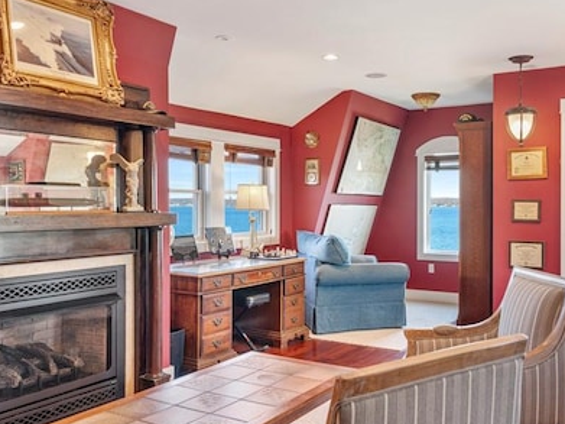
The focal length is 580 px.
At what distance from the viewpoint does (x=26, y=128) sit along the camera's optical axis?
3.24 metres

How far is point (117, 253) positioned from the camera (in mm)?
3679

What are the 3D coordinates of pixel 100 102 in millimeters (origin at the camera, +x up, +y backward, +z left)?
(624, -3463, 1029)

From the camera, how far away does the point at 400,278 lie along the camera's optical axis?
18.9ft

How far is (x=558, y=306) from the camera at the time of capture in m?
2.52

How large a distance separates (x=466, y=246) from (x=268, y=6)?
324 centimetres

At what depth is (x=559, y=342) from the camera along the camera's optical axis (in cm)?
239

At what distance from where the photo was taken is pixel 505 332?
2839 millimetres

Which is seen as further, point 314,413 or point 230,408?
point 314,413

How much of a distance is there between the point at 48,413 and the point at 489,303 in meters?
3.99

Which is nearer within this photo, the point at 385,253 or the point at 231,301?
the point at 231,301

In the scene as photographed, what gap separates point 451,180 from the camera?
744 centimetres

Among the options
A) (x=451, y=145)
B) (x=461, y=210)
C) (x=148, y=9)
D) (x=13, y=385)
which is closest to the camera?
(x=13, y=385)

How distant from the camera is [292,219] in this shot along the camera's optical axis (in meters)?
6.90

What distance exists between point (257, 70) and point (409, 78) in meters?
1.53

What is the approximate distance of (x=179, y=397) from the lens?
8.33 ft

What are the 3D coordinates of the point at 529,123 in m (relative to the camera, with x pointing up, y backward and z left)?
(0.77, -4.88, -2.15)

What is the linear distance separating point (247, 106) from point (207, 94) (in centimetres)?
60

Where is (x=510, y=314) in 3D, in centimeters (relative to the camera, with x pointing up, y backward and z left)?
(-52, -284, -116)

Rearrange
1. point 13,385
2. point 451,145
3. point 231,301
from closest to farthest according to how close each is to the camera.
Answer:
1. point 13,385
2. point 231,301
3. point 451,145

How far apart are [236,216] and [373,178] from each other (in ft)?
6.66

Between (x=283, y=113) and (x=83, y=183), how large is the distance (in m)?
3.40
